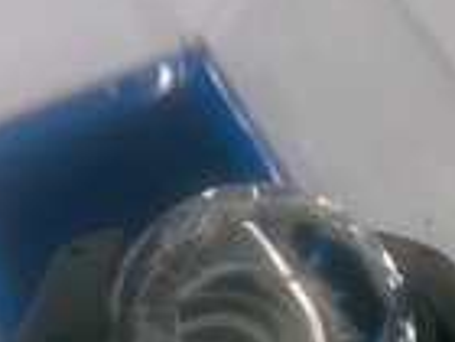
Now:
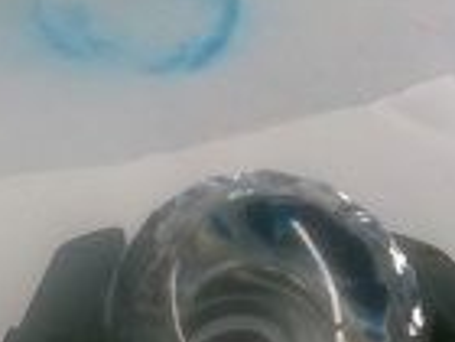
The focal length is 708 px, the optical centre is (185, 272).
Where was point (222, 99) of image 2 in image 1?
out of view
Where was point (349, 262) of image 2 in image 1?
on the gripper
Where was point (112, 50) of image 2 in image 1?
out of view
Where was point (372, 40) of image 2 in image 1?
out of view
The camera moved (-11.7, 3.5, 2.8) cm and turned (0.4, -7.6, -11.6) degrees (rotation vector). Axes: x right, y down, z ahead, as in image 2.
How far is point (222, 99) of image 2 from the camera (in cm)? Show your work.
Match in image 1: out of view, so can't triangulate
Depth ≈ 15.8 cm
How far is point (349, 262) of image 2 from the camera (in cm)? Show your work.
Match in image 1: it moves with the camera, so can't triangulate
Depth ≈ 8.7 cm
